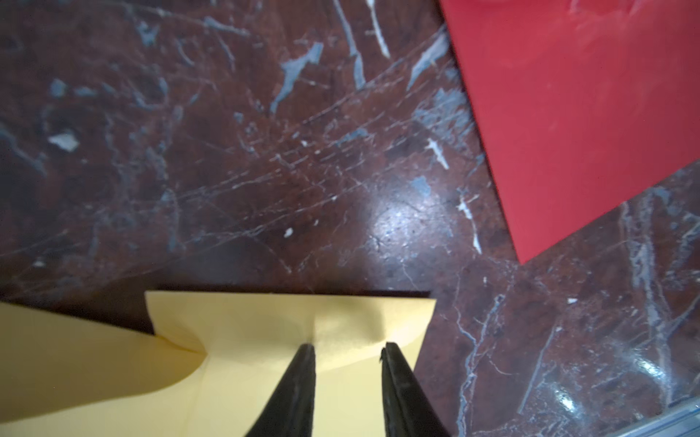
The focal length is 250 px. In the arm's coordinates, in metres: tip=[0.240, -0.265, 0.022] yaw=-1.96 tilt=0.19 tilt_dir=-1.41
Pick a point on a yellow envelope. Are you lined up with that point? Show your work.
Yellow envelope: at (91, 378)
Going straight down, the gripper lands at: (345, 337)
Error right in the picture ≈ -0.076 m
Error up in the picture ≈ 0.015 m (as if seen from straight overhead; perspective puts the point's pixel below the landing spot)
Picture right, in the arm's axes = (cos(yaw), sin(yaw)) = (cos(-1.96), sin(-1.96)) = (-0.379, -0.925)
Picture up, in the arm's axes = (-sin(yaw), cos(yaw)) = (0.925, -0.379)
Move = error right * picture right + error up * picture up = -0.076 * (-0.379, -0.925) + 0.015 * (0.925, -0.379) = (0.043, 0.065) m
New position = tip + move = (0.240, -0.265) + (0.043, 0.065) = (0.283, -0.200) m
Distance to move = sqrt(0.043^2 + 0.065^2) = 0.078 m
Lined up (within 0.02 m)? 0.078 >= 0.02, so no
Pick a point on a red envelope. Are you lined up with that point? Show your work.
Red envelope: at (582, 75)
Going straight down, the gripper lands at: (345, 337)
Error right in the picture ≈ 0.076 m
Error up in the picture ≈ 0.093 m
Picture right, in the arm's axes = (cos(yaw), sin(yaw)) = (cos(-1.96), sin(-1.96)) = (-0.379, -0.925)
Picture up, in the arm's axes = (-sin(yaw), cos(yaw)) = (0.925, -0.379)
Move = error right * picture right + error up * picture up = 0.076 * (-0.379, -0.925) + 0.093 * (0.925, -0.379) = (0.057, -0.106) m
New position = tip + move = (0.240, -0.265) + (0.057, -0.106) = (0.297, -0.371) m
Distance to move = sqrt(0.057^2 + (-0.106)^2) = 0.120 m
Lined up (within 0.02 m)? 0.120 >= 0.02, so no
